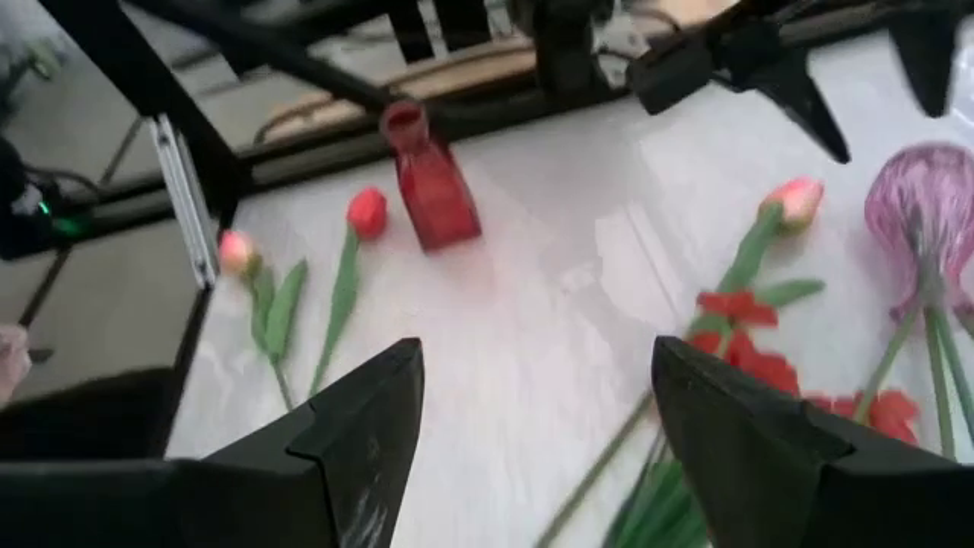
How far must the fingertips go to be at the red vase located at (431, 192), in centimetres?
28.4

